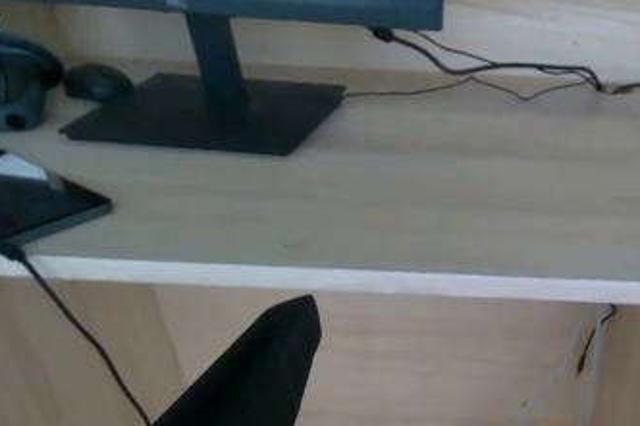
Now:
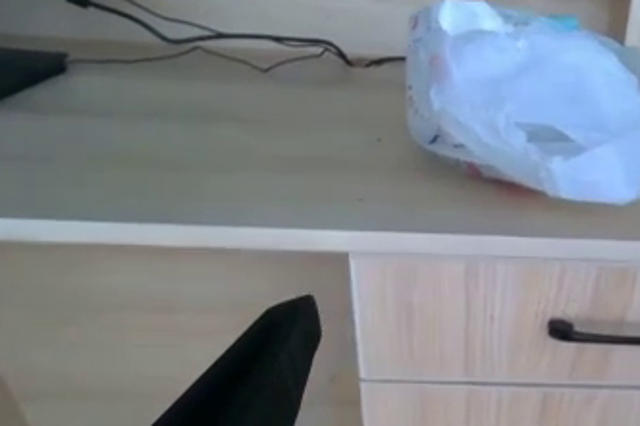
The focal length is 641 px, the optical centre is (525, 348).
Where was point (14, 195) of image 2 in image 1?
[409, 246]
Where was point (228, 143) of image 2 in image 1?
[561, 184]
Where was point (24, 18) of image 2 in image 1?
[281, 49]
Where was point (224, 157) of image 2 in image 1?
[570, 199]
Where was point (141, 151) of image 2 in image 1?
[485, 193]
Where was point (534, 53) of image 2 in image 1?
out of view
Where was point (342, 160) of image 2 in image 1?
out of view
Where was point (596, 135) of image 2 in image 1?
out of view
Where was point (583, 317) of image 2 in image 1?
out of view
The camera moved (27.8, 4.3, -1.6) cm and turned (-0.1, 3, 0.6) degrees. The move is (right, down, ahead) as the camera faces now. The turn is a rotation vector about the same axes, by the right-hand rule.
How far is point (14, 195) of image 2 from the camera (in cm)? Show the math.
Same point in image 1: (409, 246)
Lens distortion: too large to triangulate
Depth ≈ 47.8 cm
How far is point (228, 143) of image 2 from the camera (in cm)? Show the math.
Same point in image 1: (561, 184)
Lens distortion: small
Without the rotation = (561, 184) rotated by (0.1, -3, -0.6) degrees = (526, 183)
Shift in x = 526 − 228 = 298 px
Pixels from centre = 526 − 525 = 1 px
Depth = (focal length × move right − pixels from centre × move ahead) ÷ shift = (641 × 27.8 − 1 × (-1.6)) ÷ 298 = (17819.8 − (-1.6)) ÷ 298 = 17821.4 ÷ 298 = 59.8 cm
